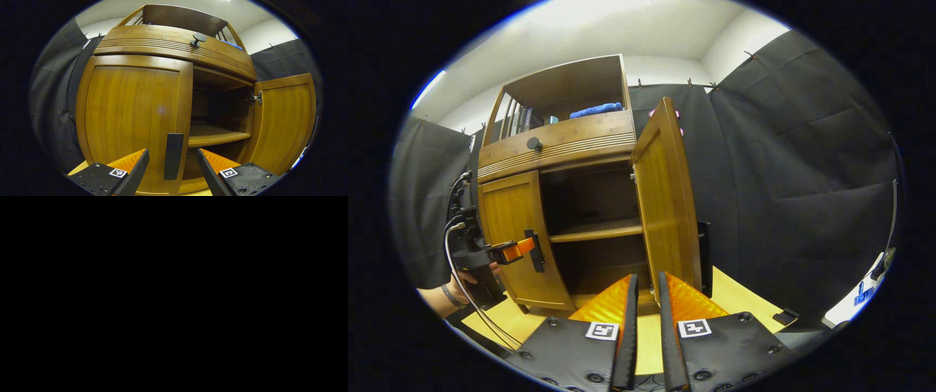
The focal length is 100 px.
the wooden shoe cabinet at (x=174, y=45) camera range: 22.4 cm
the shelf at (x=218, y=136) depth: 27.9 cm
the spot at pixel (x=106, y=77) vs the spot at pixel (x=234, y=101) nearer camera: The spot at pixel (x=106, y=77)
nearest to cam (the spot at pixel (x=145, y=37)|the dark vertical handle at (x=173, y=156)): The dark vertical handle at (x=173, y=156)
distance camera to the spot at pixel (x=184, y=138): 20.3 cm
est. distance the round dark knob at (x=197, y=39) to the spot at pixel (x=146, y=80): 17.2 cm
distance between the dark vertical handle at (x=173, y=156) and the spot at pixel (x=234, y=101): 37.3 cm
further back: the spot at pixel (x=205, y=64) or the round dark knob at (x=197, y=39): The spot at pixel (x=205, y=64)
